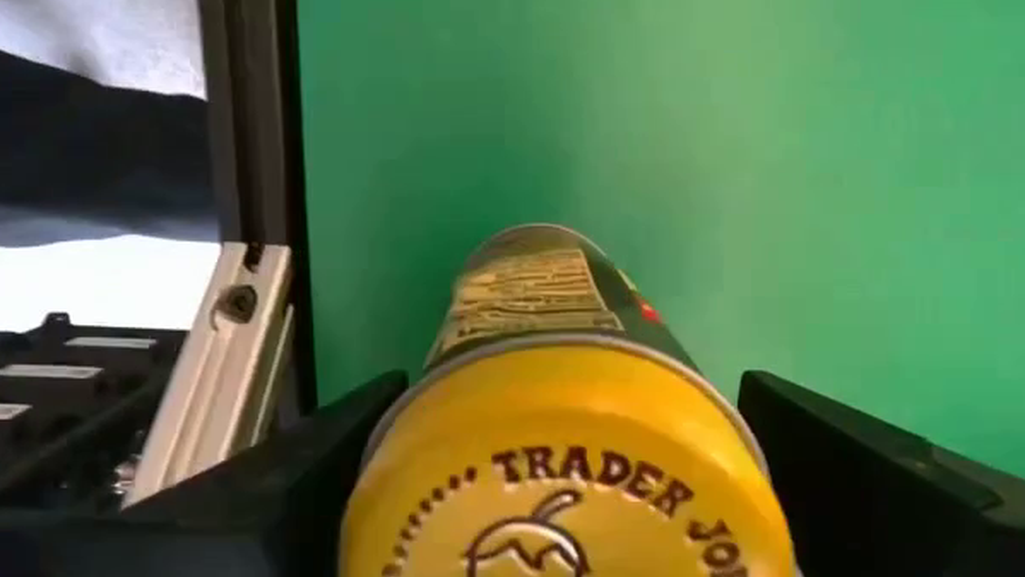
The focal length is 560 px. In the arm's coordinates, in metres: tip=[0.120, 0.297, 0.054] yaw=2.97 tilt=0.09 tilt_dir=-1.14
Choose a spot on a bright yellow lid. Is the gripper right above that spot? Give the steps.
Bright yellow lid: at (565, 492)
Spot straight below the gripper: (578, 318)
Offset right in the picture ≈ -0.005 m
Offset up in the picture ≈ 0.016 m, after correcting for the viewing angle (in raw pixels, the point is below the landing spot)
Picture right, in the arm's axes = (cos(yaw), sin(yaw)) = (cos(2.97), sin(2.97)) = (-0.985, 0.171)
Picture up, in the arm's axes = (-sin(yaw), cos(yaw)) = (-0.171, -0.985)
Move = offset right × picture right + offset up × picture up = -0.005 × (-0.985, 0.171) + 0.016 × (-0.171, -0.985) = (0.002, -0.017) m
Goal = tip + move = (0.120, 0.297) + (0.002, -0.017) = (0.122, 0.280) m
Distance to move = √(0.002² + (-0.017)²) = 0.017 m
Lined up (within 0.02 m)? 0.017 < 0.02, so yes
